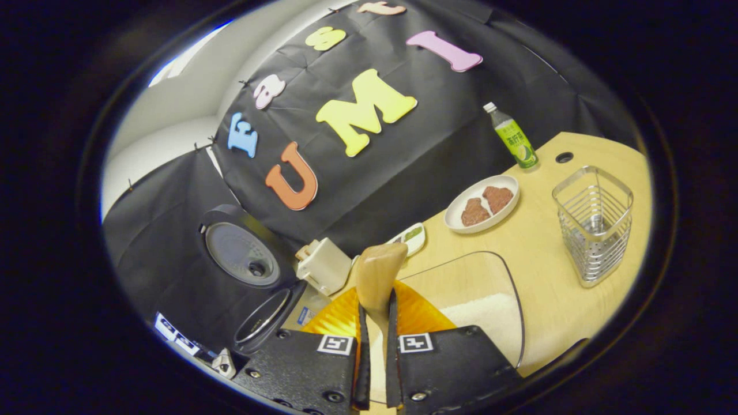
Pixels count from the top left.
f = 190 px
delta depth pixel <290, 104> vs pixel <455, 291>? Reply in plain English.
By about 45.6 cm.
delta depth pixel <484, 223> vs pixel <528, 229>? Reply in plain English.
By about 8.7 cm.
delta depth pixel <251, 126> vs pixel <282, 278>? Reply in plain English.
By about 48.1 cm.
